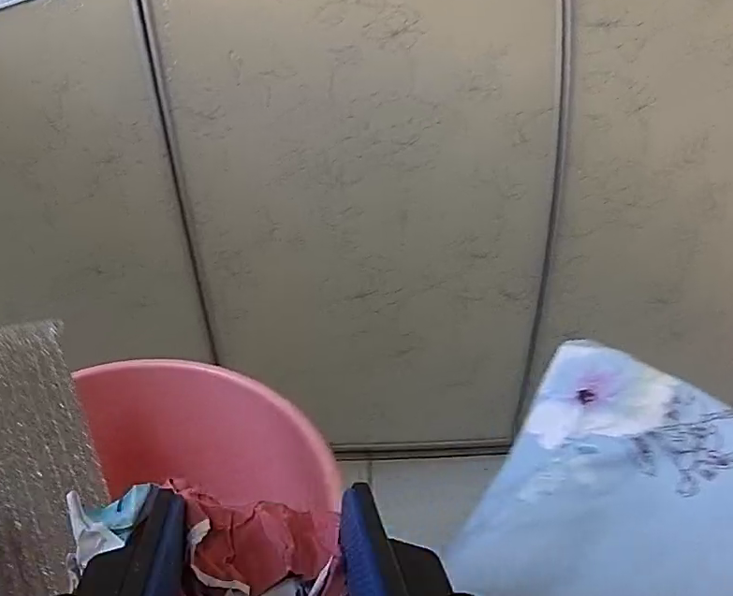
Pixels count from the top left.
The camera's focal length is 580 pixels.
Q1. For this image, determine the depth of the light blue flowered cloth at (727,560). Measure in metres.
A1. Depth: 0.203 metres.

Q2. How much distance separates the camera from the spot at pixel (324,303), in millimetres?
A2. About 661 millimetres.

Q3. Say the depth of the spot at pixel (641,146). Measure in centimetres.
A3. Maybe 56.1 centimetres.

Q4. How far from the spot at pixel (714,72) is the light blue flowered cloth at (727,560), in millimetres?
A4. Close to 519 millimetres.

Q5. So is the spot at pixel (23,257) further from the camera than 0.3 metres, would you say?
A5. yes

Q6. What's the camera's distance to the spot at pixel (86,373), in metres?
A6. It's roughly 0.298 metres from the lens.

